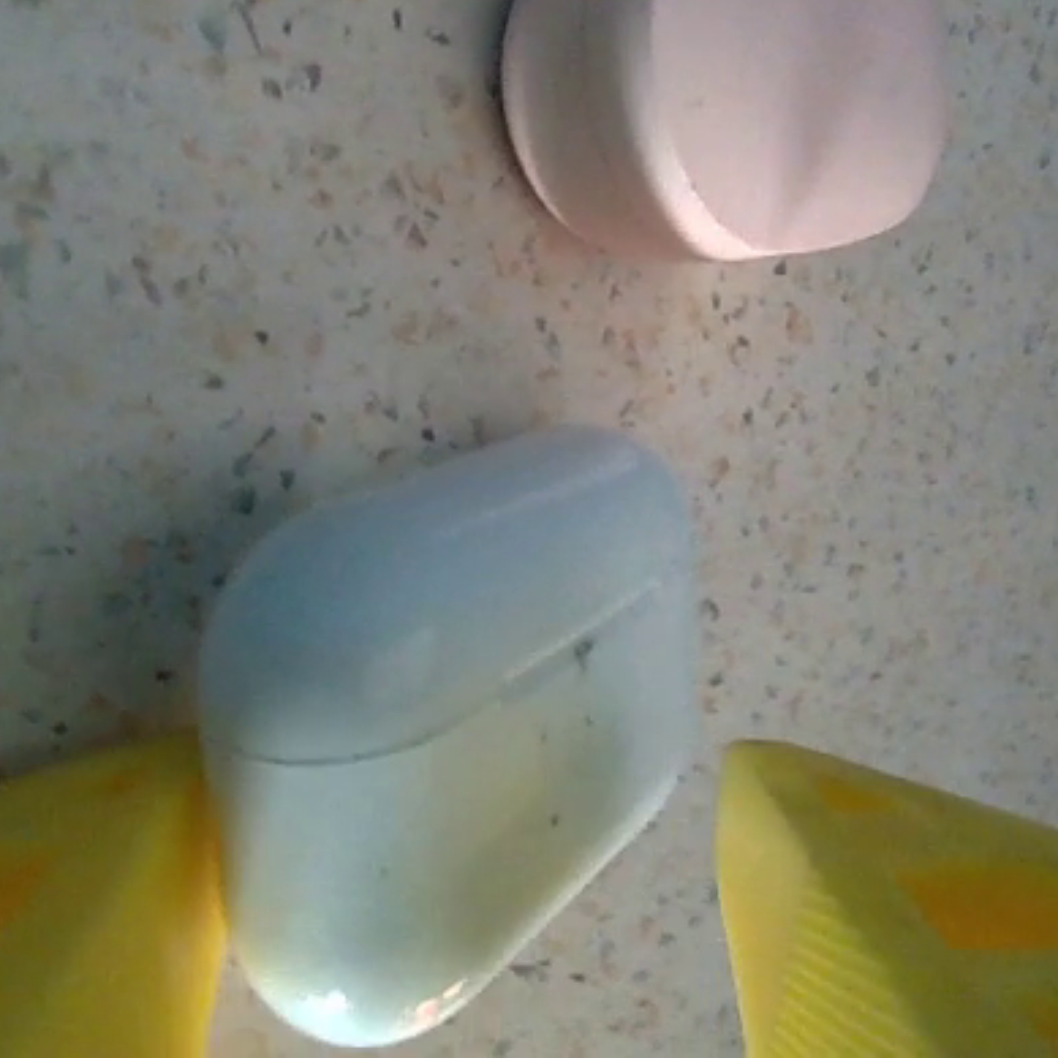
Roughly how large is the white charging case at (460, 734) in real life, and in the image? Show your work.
Real span ≈ 4.3 cm
Endpoints: (419, 473), (499, 976)
Apparent span = √((499 − 419)² + (976 − 473)²) = 509 px
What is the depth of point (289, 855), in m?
0.08
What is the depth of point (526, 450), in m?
0.10
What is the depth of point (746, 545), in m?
0.15
